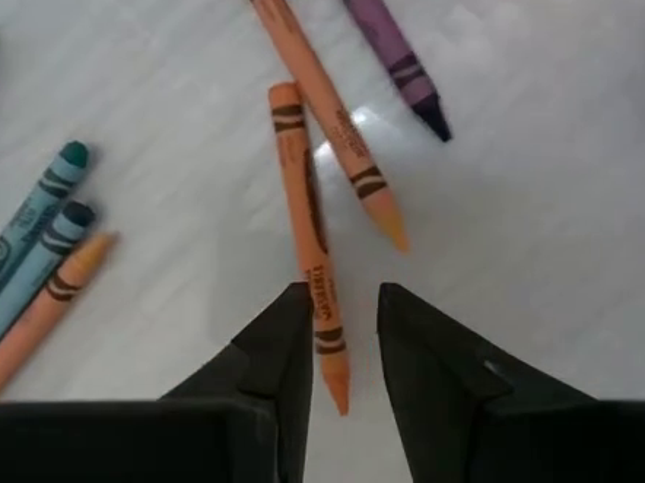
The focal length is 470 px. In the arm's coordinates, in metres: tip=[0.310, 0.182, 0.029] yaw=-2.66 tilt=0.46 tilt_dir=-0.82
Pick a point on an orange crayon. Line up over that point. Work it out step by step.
Orange crayon: pixel (308, 235)
Going straight down, the gripper lands at: (347, 301)
Offset right in the picture ≈ -0.009 m
Offset up in the picture ≈ 0.017 m
Picture right, in the arm's axes = (cos(yaw), sin(yaw)) = (cos(-2.66), sin(-2.66)) = (-0.886, -0.463)
Picture up, in the arm's axes = (-sin(yaw), cos(yaw)) = (0.463, -0.886)
Move = offset right × picture right + offset up × picture up = -0.009 × (-0.886, -0.463) + 0.017 × (0.463, -0.886) = (0.016, -0.011) m
Goal = tip + move = (0.310, 0.182) + (0.016, -0.011) = (0.326, 0.171) m
Length of the move = √(0.016² + (-0.011)²) = 0.019 m
Lined up to begin with (within 0.02 m)? 0.019 < 0.02, so yes
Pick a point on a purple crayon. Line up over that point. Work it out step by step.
Purple crayon: pixel (388, 38)
Going straight down, the gripper lands at: (347, 301)
Offset right in the picture ≈ 0.012 m
Offset up in the picture ≈ 0.067 m
Picture right, in the arm's axes = (cos(yaw), sin(yaw)) = (cos(-2.66), sin(-2.66)) = (-0.886, -0.463)
Picture up, in the arm's axes = (-sin(yaw), cos(yaw)) = (0.463, -0.886)
Move = offset right × picture right + offset up × picture up = 0.012 × (-0.886, -0.463) + 0.067 × (0.463, -0.886) = (0.020, -0.065) m
Goal = tip + move = (0.310, 0.182) + (0.020, -0.065) = (0.330, 0.117) m
Length of the move = √(0.020² + (-0.065)²) = 0.068 m
Lined up to begin with (within 0.02 m)? 0.068 ≥ 0.02, so no
